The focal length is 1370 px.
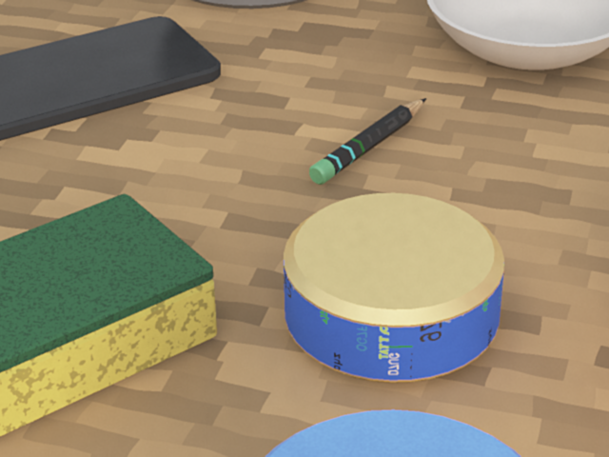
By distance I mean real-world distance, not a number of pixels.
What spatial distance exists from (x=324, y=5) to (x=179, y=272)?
12.19 inches

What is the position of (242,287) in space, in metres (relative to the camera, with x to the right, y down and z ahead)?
(-0.026, 0.024, 0.566)

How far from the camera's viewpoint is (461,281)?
51.0 cm

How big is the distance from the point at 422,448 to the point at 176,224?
323mm

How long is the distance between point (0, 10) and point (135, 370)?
33.7cm

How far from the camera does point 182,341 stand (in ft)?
1.727

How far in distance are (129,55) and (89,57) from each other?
21mm

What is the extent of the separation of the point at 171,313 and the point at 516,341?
0.441 feet

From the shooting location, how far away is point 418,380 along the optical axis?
51.1 centimetres

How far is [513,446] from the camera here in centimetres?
48.8

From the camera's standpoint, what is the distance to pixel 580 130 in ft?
2.186

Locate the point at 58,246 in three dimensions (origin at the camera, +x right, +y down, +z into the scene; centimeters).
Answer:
(-9.5, 0.7, 53.1)

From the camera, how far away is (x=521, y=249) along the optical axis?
586 millimetres

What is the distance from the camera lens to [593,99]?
69.2 cm

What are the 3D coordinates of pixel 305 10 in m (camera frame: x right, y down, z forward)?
(0.001, -0.123, 0.778)

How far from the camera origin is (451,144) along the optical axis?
65.7 centimetres

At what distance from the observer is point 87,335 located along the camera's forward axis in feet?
1.630

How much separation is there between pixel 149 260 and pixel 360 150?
15.4 cm
